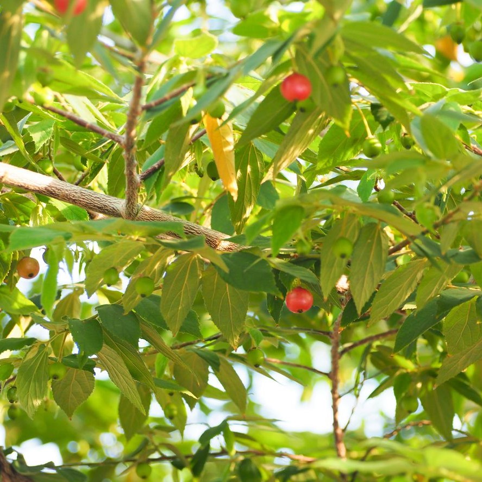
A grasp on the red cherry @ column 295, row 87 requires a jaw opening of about 1.2 cm.
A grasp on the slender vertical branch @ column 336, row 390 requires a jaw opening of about 0.3 cm.
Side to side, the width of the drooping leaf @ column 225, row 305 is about 2.0 cm.
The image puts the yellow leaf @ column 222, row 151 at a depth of 46.1 cm.
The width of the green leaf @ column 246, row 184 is 1.6 cm.
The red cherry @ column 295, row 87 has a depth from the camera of 40.8 cm.
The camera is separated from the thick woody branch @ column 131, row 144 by 43.1 cm.
